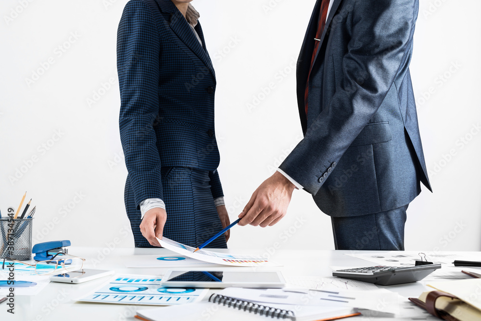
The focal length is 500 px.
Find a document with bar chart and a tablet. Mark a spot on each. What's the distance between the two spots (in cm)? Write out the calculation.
Document with bar chart: pixel (143, 291), depth ≈ 90.6 cm
Tablet: pixel (223, 279), depth ≈ 97.2 cm
Gap across the image ≈ 14.3 cm
Depth gap = 97.2 - 90.6 = 6.6 cm
Total distance = √(gap across the image² + depth gap²) = √(14.3² + 6.6²) = 15.7 cm
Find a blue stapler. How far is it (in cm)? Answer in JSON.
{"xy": [50, 250], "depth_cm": 124.1}
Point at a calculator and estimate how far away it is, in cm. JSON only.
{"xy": [388, 274], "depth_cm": 93.0}
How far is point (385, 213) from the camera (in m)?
1.349
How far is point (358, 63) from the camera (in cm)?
127.9
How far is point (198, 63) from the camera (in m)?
1.523
